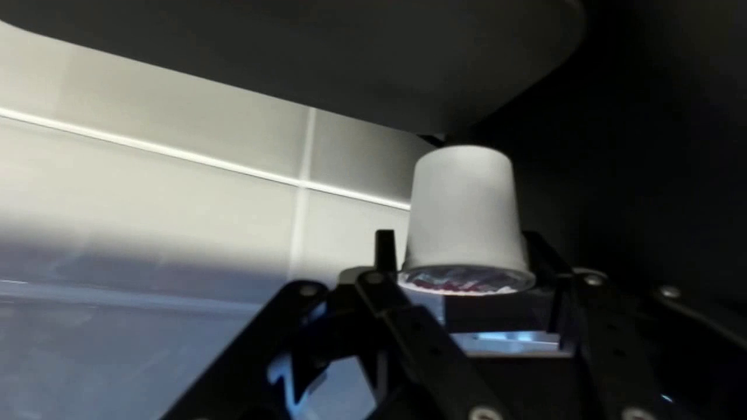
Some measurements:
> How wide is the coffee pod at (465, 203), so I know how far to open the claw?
approximately 40 mm
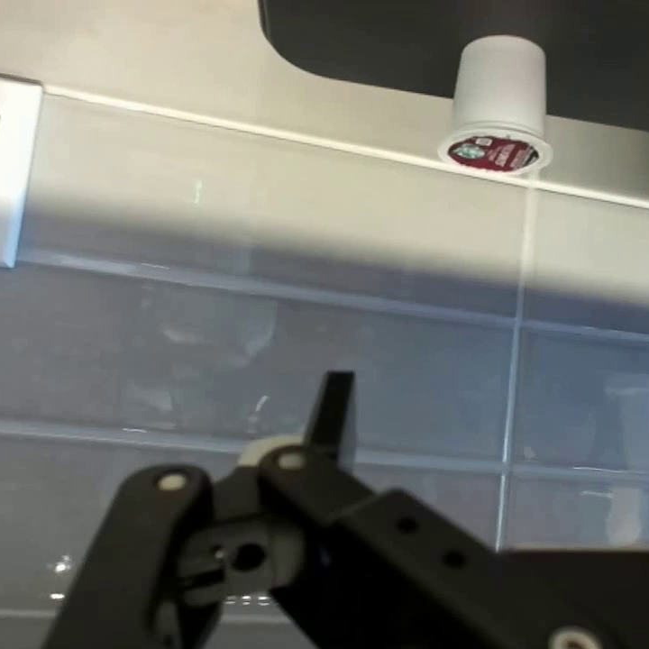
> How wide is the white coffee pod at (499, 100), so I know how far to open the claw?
approximately 40 mm
